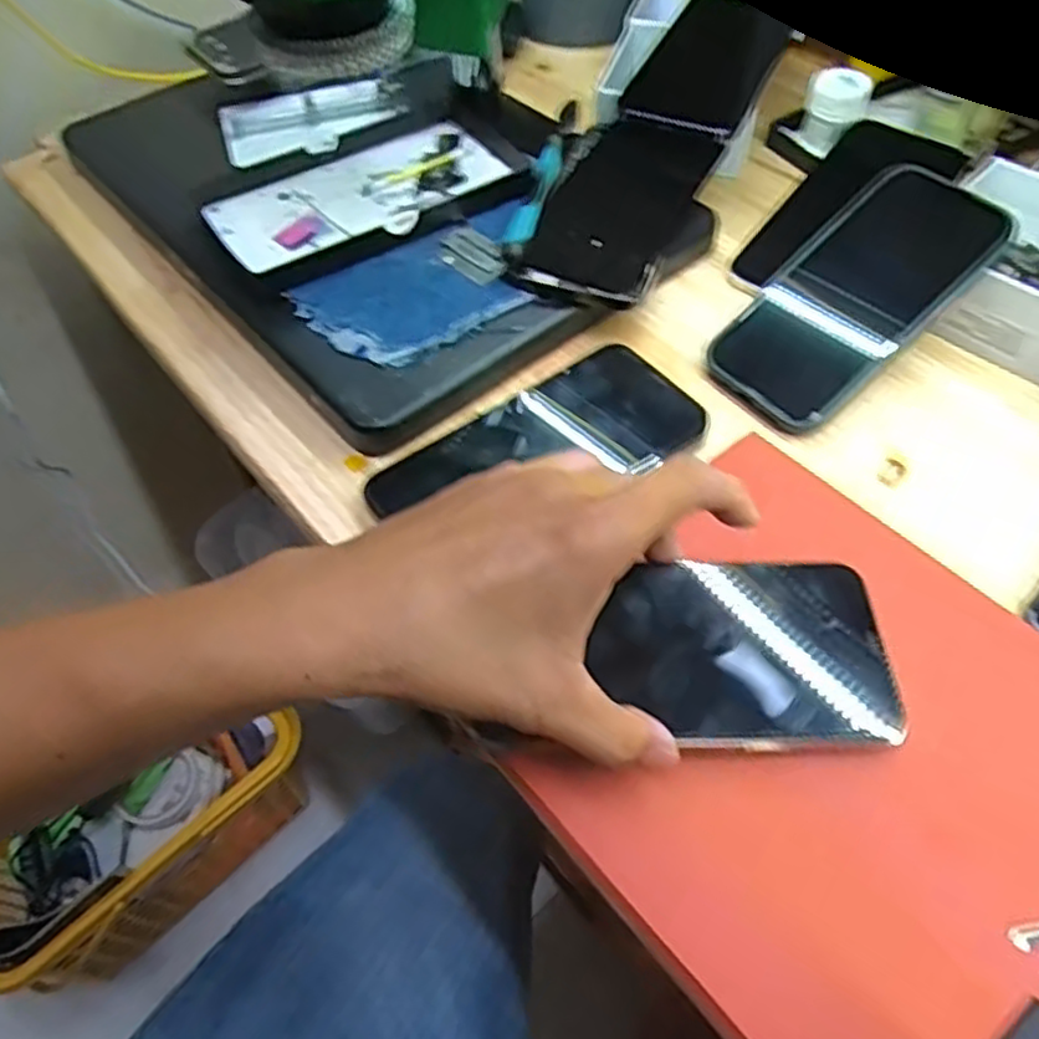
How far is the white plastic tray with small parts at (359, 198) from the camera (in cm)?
47.4
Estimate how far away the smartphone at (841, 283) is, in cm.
40.3
